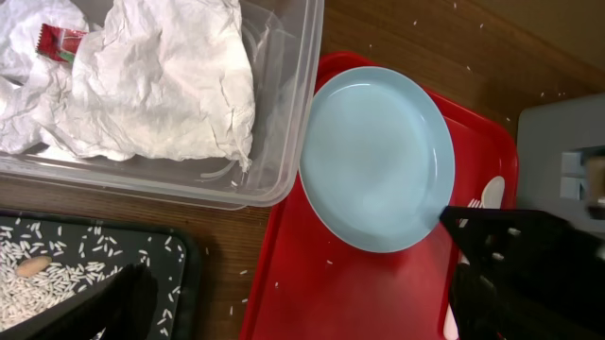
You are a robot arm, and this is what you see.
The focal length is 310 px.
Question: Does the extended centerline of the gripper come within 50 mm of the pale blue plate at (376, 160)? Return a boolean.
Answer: false

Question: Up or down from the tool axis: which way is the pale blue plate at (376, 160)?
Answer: down

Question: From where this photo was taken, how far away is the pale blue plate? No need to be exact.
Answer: approximately 321 mm

